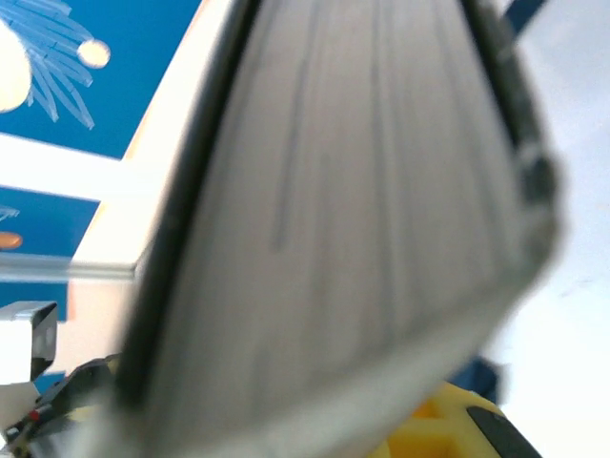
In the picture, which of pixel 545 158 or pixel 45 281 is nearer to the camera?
pixel 545 158

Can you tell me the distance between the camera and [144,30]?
1.544 ft

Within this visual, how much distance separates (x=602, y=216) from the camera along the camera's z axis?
0.234m

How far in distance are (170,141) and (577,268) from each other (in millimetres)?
593

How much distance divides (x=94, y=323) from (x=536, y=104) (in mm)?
932

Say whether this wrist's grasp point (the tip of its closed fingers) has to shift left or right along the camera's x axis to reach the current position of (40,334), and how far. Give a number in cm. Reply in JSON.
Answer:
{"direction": "left", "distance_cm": 16.9}

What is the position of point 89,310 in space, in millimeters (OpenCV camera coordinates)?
(-499, 190, 866)

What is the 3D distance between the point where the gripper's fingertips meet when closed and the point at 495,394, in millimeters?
233

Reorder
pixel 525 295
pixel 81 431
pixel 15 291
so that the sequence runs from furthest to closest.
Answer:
pixel 15 291, pixel 525 295, pixel 81 431

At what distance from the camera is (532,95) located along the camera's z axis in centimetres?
27.4

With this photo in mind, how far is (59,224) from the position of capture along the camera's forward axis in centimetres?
74.9

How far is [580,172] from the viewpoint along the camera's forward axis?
246mm

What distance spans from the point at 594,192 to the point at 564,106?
64 millimetres

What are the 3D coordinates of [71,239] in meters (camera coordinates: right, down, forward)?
(-0.499, 0.023, 0.798)

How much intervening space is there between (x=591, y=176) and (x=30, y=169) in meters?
0.740

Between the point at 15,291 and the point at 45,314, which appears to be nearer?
the point at 45,314

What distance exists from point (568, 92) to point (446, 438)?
0.946 ft

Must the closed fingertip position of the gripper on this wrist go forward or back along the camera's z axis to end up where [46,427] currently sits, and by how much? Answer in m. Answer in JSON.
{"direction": "forward", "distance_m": 0.108}

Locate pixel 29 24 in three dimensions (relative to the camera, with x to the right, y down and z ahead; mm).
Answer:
(-320, -239, 433)

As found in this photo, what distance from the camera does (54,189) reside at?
66.3 cm

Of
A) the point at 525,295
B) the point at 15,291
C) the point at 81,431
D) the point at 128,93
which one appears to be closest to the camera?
the point at 81,431

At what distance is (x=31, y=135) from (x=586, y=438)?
0.721 m

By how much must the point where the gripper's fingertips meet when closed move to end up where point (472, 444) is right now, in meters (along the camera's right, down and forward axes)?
(0.023, -0.003, -0.041)

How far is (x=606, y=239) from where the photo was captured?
231 mm

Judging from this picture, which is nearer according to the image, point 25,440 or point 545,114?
point 25,440

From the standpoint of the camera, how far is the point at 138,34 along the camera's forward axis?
0.474m

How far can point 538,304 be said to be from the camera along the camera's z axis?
0.836 ft
